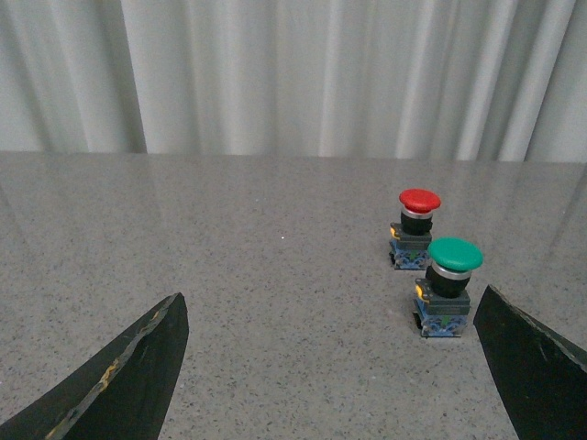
The red button at (417, 223) from the green button at (447, 289), distance in cm? Leave out the unit.
=> 9.0
The spot at pixel (338, 364) from the spot at pixel (303, 107), distance in cm? Leave out the unit.
=> 49.2
The spot at pixel (400, 286) from the spot at pixel (39, 357), distance in cm? Leave out the unit.
=> 30.2
The spot at pixel (293, 237) from the spot at pixel (188, 350), distance in cm? Leave out the unit.
=> 18.3
Depth of the green button at (447, 289) from the viewer in cm? Leave out the unit.
=> 26.8
How far back from the lens is the spot at pixel (303, 107) in cm? Leave out the unit.
=> 64.8
How far is the spot at pixel (338, 364) from me, looking through this camera in cm? Leave out the unit.
=> 26.5
The red button at (417, 223) — depth in cm? Leave out the unit.
=> 34.4
